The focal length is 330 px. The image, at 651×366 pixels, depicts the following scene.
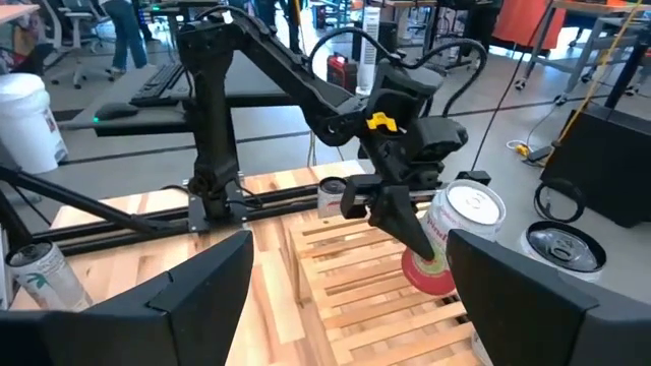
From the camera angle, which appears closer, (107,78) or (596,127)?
(596,127)

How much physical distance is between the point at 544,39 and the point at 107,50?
6.013 m

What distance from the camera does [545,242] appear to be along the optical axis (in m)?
0.253

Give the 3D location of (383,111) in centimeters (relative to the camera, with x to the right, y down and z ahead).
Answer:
(7.5, -9.1, 40.0)

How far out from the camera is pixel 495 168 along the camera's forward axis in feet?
8.501

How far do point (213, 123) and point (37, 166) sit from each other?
258.5cm

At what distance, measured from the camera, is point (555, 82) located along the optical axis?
4.366 meters

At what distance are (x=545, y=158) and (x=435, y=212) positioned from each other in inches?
115.42

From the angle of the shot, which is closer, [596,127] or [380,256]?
[380,256]

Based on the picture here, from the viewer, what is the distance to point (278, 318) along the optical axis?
0.549 metres

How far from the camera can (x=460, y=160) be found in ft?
8.812

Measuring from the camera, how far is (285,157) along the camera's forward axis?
2.608 metres

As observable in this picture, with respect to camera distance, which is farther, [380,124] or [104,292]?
[104,292]

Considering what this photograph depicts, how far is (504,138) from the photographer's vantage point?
302.1 cm

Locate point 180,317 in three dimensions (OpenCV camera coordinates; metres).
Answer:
(-0.027, 0.025, 0.062)

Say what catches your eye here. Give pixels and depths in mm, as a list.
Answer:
- slats (356,296): 392 mm

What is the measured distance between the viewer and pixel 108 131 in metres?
1.029

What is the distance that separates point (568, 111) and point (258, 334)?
4257mm
